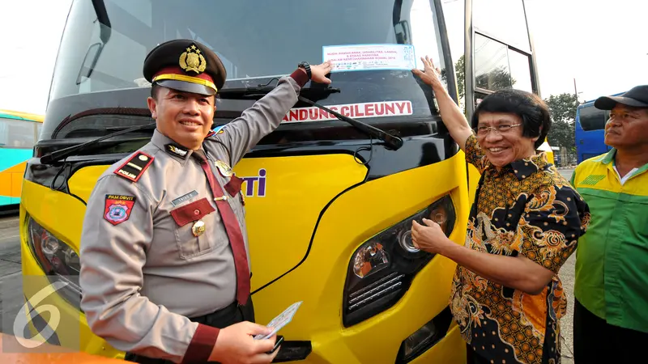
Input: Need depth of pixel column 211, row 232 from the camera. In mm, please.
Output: 1087 mm.
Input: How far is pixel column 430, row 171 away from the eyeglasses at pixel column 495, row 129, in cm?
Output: Just about 23.3 cm.
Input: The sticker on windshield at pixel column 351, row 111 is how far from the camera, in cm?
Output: The sticker on windshield at pixel column 351, row 111 sits about 141.5 cm away.
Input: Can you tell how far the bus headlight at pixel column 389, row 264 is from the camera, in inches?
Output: 51.0 in or so.
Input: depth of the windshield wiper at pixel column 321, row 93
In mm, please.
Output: The depth is 1436 mm.
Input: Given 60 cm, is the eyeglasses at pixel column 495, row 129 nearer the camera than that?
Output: no
